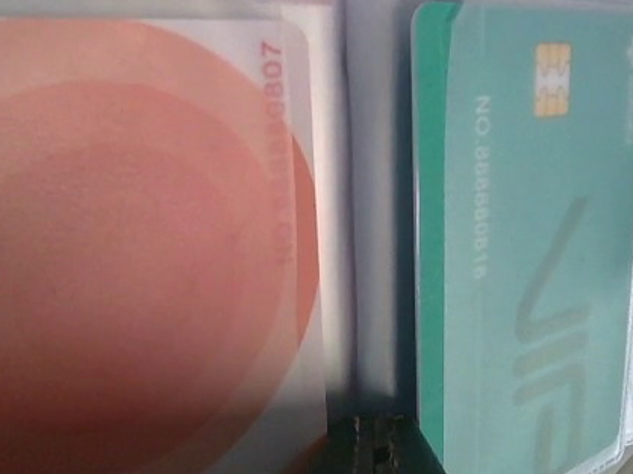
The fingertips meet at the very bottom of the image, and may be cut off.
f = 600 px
Distance from the claw tips to the teal-green credit card near <533, 103> is estimated at 6 cm.
